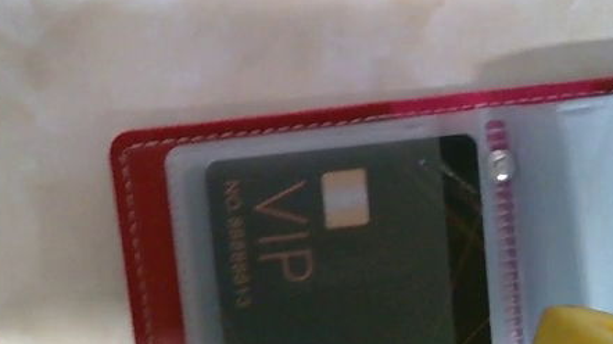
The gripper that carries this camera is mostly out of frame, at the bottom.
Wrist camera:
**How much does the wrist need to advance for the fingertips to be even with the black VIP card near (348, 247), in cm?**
About 2.0 cm.

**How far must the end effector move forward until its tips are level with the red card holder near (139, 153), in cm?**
About 3.2 cm.

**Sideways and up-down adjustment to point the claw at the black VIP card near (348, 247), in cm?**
Right by 1.7 cm, up by 0.2 cm.

